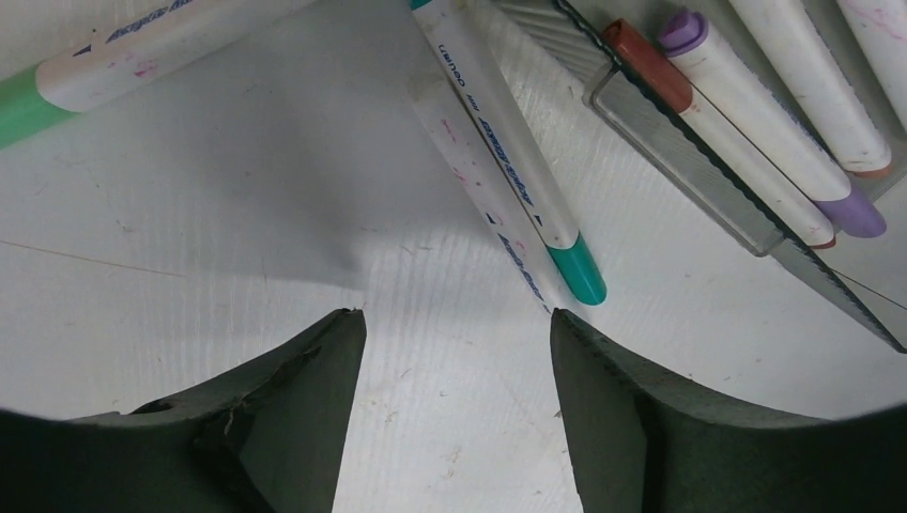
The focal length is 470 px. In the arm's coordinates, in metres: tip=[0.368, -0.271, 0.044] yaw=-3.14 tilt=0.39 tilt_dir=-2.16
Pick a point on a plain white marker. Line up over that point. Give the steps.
Plain white marker: pixel (842, 114)
Spot straight below the gripper: (442, 280)
Offset right in the picture: about 0.123 m
Offset up in the picture: about 0.059 m
Picture right, in the arm's axes = (cos(yaw), sin(yaw)) = (cos(-3.14), sin(-3.14)) = (-1.000, -0.002)
Picture up, in the arm's axes = (-sin(yaw), cos(yaw)) = (0.002, -1.000)
Move = offset right * picture right + offset up * picture up = 0.123 * (-1.000, -0.002) + 0.059 * (0.002, -1.000) = (-0.123, -0.059) m
Target = tip + move = (0.368, -0.271) + (-0.123, -0.059) = (0.245, -0.330) m
Length of the move = sqrt((-0.123)^2 + (-0.059)^2) = 0.136 m
Lined up to begin with (within 0.02 m)? 0.136 >= 0.02, so no
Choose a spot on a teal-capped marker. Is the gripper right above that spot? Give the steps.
Teal-capped marker: pixel (461, 50)
Spot straight below the gripper: (442, 280)
Offset right in the picture: about 0.005 m
Offset up in the picture: about 0.078 m
Picture right, in the arm's axes = (cos(yaw), sin(yaw)) = (cos(-3.14), sin(-3.14)) = (-1.000, -0.002)
Picture up, in the arm's axes = (-sin(yaw), cos(yaw)) = (0.002, -1.000)
Move = offset right * picture right + offset up * picture up = 0.005 * (-1.000, -0.002) + 0.078 * (0.002, -1.000) = (-0.005, -0.078) m
Target = tip + move = (0.368, -0.271) + (-0.005, -0.078) = (0.363, -0.349) m
Length of the move = sqrt((-0.005)^2 + (-0.078)^2) = 0.078 m
Lined up (within 0.02 m)? 0.078 >= 0.02, so no
